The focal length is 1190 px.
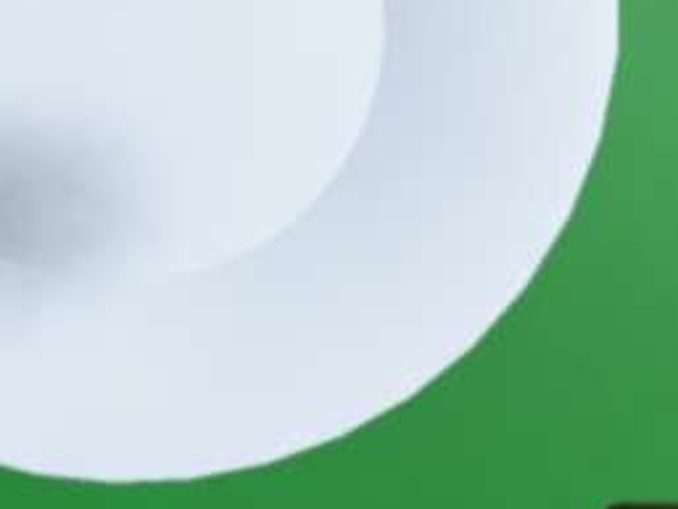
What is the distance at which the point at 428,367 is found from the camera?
0.245 metres

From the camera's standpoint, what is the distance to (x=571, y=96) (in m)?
0.225

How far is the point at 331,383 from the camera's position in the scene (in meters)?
0.246

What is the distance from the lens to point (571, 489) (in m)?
0.276

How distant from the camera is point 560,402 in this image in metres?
0.267

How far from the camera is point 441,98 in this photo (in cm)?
22.8

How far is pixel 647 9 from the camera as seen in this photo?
0.766 feet

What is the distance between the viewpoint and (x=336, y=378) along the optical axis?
0.246m
